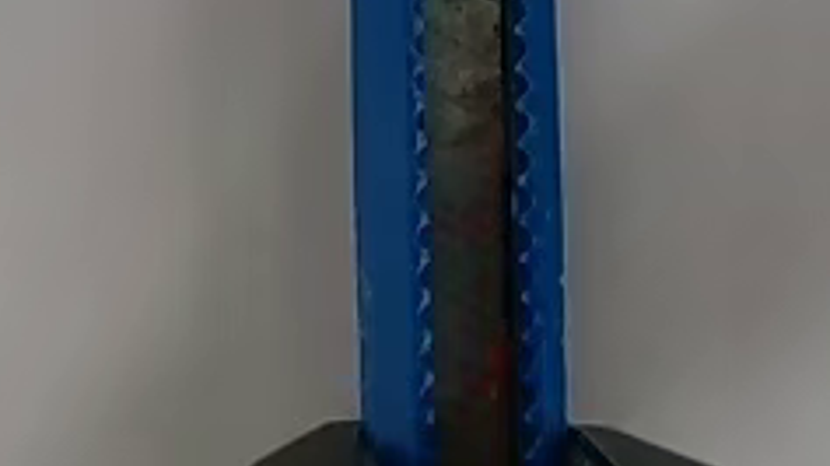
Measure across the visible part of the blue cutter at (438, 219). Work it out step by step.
True size ~ 1.4 cm
Edges: (354, 221), (561, 218)
Size in pixels = sqrt((561 - 354)**2 + (221 - 218)**2) = 207 px
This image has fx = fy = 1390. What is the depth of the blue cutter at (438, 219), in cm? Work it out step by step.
Distance = focal length * true size / size in pixels = 1390 * 1.4 / 207 = 9.4 cm
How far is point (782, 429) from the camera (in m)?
0.110
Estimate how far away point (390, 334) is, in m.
0.093
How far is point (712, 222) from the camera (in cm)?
11.1
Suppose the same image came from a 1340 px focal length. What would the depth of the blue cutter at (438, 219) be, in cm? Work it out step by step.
Distance = focal length * true size / size in pixels = 1340 * 1.4 / 207 = 9.1 cm
